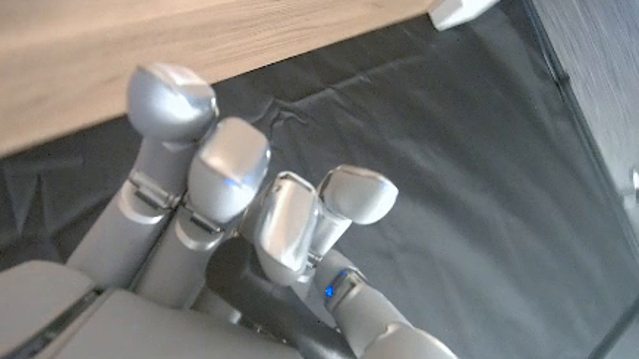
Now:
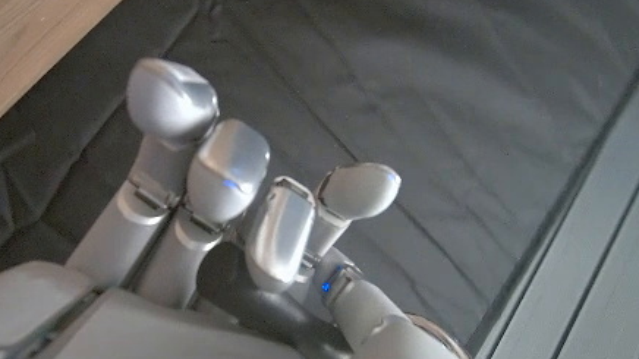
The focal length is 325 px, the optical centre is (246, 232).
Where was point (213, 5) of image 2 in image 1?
[276, 118]
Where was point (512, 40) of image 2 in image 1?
[520, 243]
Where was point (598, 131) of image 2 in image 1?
[588, 354]
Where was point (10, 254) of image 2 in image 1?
[5, 258]
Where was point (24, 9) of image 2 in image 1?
[126, 63]
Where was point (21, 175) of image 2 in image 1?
[52, 189]
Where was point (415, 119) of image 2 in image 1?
[424, 279]
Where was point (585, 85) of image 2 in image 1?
[579, 307]
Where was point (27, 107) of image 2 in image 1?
[85, 135]
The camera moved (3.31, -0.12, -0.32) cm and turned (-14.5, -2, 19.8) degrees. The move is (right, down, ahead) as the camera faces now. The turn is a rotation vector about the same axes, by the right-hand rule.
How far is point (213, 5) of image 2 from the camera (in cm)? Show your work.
Match in image 1: (276, 118)
Lens distortion: small, but non-square pixels can throw off triangulation
Depth ~ 49.8 cm
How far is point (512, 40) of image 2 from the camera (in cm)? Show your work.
Match in image 1: (520, 243)
Lens distortion: small, but non-square pixels can throw off triangulation
Depth ~ 66.7 cm
